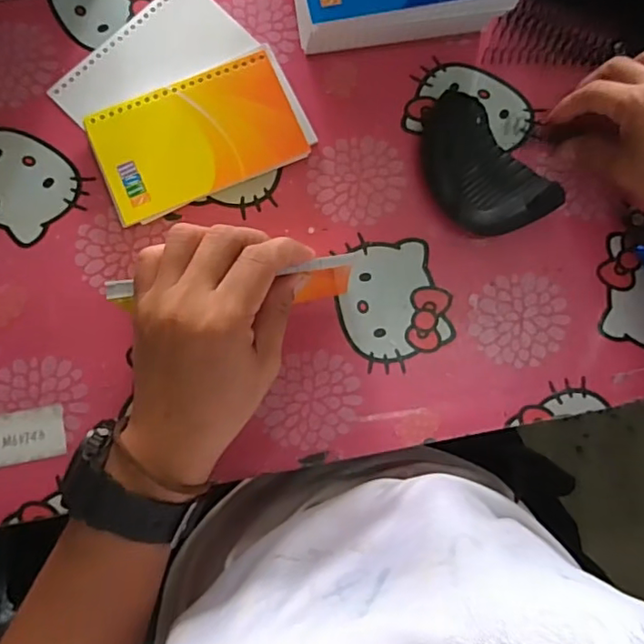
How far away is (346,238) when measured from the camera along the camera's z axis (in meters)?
0.373

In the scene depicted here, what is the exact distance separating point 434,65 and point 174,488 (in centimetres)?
32.2

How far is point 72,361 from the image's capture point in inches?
14.25

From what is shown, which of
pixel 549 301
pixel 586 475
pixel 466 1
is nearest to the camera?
pixel 466 1

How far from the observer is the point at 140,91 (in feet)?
1.196

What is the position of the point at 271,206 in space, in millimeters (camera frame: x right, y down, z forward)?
(-34, -81, 372)

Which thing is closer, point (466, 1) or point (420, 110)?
point (466, 1)

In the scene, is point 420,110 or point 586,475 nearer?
point 420,110

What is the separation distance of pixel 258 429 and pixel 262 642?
0.147 metres

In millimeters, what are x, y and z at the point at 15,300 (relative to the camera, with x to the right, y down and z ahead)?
(-199, -16, 361)

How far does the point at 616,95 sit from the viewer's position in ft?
1.039

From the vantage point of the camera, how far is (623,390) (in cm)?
37.7

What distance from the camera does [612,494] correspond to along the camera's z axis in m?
1.215

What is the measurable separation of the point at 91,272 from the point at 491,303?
0.880 ft

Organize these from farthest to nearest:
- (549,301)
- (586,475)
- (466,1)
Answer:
(586,475) > (549,301) > (466,1)

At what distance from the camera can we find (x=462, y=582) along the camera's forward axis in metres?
0.237

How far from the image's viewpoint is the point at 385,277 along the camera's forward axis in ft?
1.224

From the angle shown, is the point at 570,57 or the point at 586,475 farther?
the point at 586,475

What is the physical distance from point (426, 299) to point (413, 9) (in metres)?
0.187

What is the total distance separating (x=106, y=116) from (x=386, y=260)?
0.691ft

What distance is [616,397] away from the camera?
376 millimetres

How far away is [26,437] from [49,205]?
15.0 centimetres

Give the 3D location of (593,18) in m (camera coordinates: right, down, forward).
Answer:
(0.199, -0.224, 0.381)
